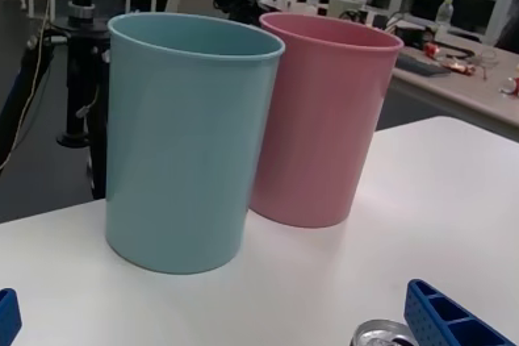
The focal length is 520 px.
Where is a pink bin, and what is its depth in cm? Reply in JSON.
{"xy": [319, 119], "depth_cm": 55.4}
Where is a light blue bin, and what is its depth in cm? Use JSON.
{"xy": [183, 141], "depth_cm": 44.0}
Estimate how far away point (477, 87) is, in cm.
175.9
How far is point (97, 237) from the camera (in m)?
0.55
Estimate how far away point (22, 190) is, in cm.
224.6
